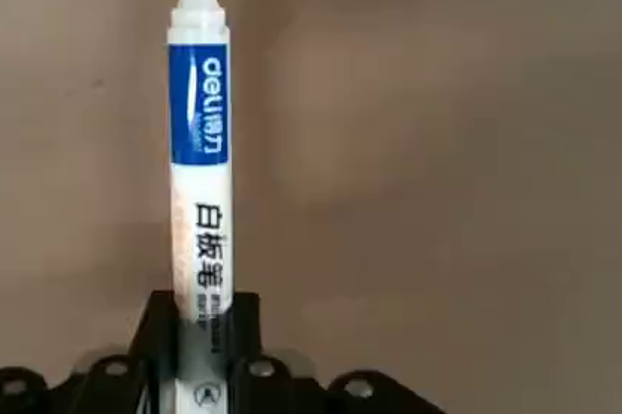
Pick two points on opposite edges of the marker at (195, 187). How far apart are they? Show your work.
Physical span: about 1.4 cm
Edge pixels: (171, 187), (230, 187)
Apparent span = 230 - 171 = 59 px
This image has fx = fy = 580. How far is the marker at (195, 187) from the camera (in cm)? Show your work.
Distance = focal length * physical span / apparent span = 580 * 1.4 / 59 = 13.8 cm
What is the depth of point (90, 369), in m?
0.109
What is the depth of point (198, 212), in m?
0.131
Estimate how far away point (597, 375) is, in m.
0.194
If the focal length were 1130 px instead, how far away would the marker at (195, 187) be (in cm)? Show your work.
Distance = focal length * physical span / apparent span = 1130 * 1.4 / 59 = 26.8 cm
